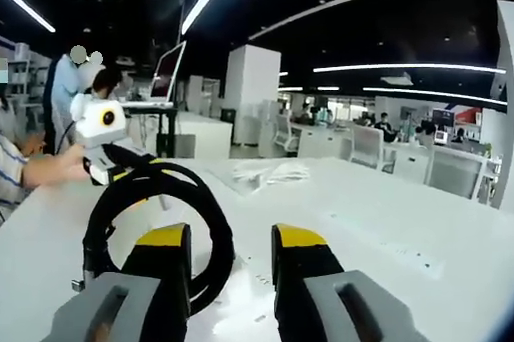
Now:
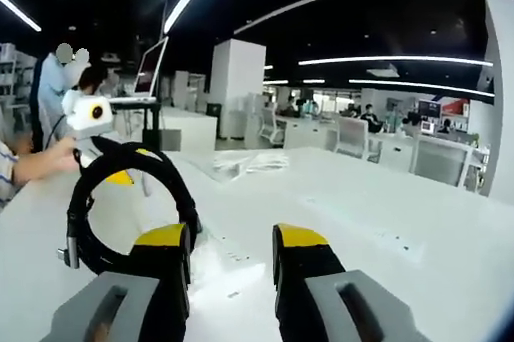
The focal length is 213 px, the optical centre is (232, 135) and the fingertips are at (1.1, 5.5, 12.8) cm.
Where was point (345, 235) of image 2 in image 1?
[366, 252]
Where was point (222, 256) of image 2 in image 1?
[249, 277]
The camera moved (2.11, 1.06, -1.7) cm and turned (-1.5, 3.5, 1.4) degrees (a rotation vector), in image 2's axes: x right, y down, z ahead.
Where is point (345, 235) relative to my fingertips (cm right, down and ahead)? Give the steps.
In image 1: (366, 252)
Lens distortion: too large to triangulate
Depth by eye ≈ 28.7 cm
Right of the camera ≈ 18.7 cm
Down from the camera ≈ 16.5 cm
From the fingertips = (right, down, depth) - fingertips = (18.7, 16.5, 28.7) - (1.1, 5.5, 12.8) = (17.6, 11.0, 15.9) cm
Between the fingers? no
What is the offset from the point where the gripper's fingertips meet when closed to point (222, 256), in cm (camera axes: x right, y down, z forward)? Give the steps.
In image 1: (249, 277)
Lens distortion: too large to triangulate
Depth by eye ≈ 23.4 cm
Right of the camera ≈ -1.3 cm
Down from the camera ≈ 15.1 cm
From the fingertips = (right, down, depth) - fingertips = (-1.3, 15.1, 23.4) - (1.1, 5.5, 12.8) = (-2.4, 9.6, 10.6) cm
Between the fingers? no
